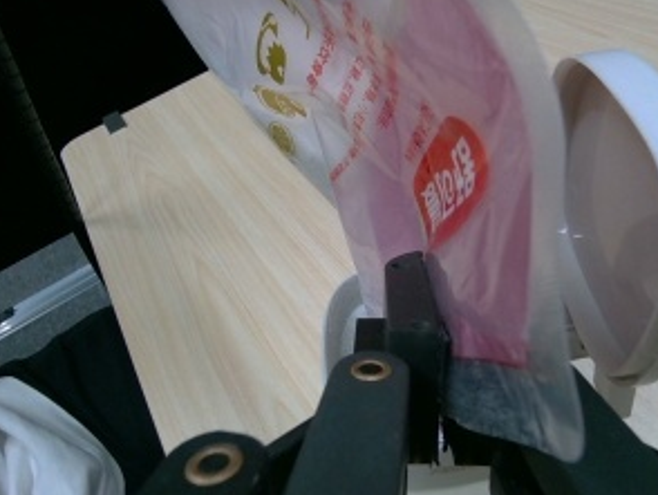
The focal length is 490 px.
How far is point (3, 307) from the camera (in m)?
1.32
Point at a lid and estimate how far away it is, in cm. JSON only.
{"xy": [650, 189], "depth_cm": 10.0}
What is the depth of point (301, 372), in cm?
29.0
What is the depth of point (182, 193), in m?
0.43
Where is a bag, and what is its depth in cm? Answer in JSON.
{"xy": [392, 86], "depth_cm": 9.0}
